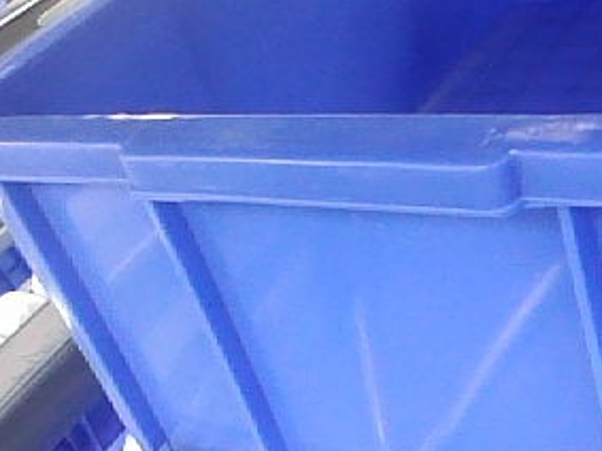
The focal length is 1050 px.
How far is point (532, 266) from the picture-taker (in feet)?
0.858

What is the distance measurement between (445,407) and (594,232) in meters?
0.094

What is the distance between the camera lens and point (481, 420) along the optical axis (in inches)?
12.27

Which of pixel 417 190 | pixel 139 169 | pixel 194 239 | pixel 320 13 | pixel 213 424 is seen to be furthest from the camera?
pixel 320 13

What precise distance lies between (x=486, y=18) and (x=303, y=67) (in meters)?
0.194

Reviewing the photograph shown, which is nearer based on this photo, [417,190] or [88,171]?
[417,190]

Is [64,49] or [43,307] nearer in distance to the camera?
[64,49]

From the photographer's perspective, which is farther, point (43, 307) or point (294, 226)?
point (43, 307)

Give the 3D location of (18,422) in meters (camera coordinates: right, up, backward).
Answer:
(-0.130, -0.091, -0.480)

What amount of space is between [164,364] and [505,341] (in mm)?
151

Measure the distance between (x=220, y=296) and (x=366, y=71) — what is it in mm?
252

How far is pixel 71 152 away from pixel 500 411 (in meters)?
0.148

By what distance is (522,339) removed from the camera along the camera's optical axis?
28.1 centimetres

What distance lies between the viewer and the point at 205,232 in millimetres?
326

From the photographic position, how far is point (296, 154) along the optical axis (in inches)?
10.33

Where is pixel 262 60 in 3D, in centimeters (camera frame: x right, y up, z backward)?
(-1.7, 7.6, -49.5)

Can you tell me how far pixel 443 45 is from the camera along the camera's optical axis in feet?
2.063

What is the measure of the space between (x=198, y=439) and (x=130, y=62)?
0.504 feet

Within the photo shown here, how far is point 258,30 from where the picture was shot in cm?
49.2

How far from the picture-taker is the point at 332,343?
32.7 centimetres

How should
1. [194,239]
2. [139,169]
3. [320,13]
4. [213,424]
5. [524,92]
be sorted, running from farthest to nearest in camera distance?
[524,92]
[320,13]
[213,424]
[194,239]
[139,169]

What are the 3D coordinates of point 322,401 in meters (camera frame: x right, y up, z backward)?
(0.007, -0.059, -0.350)

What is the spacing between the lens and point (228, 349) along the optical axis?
1.155ft
